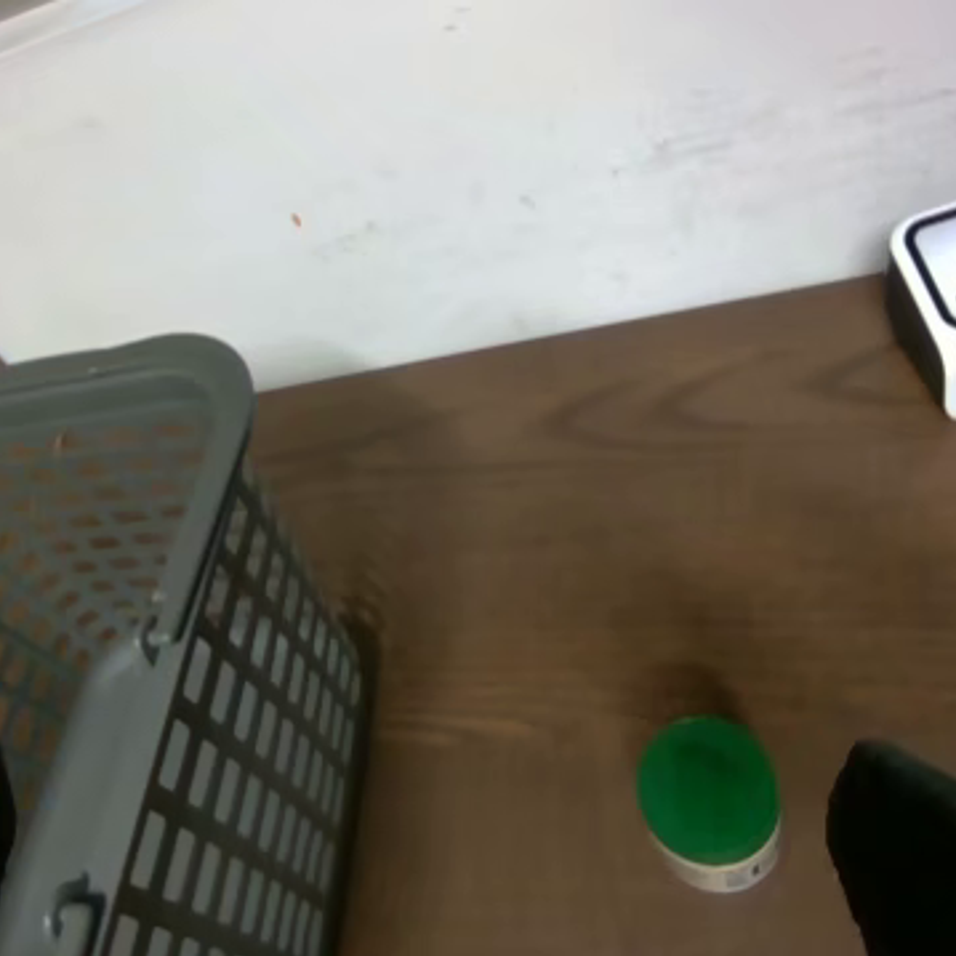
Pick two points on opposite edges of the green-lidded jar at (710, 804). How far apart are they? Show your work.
Real size ≈ 6.4 cm
Endpoints: (640, 804), (778, 804)
Size in the image = 778 - 640 = 138 px
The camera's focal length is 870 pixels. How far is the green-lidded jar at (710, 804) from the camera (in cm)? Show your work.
Distance = focal length · real size / size in the image = 870 · 6.4 / 138 = 40.3 cm
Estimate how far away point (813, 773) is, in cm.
47.3
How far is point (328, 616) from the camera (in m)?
0.51
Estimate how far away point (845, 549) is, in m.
0.54
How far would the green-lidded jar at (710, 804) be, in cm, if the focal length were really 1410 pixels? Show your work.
Distance = focal length · real size / size in the image = 1410 · 6.4 / 138 = 65.4 cm
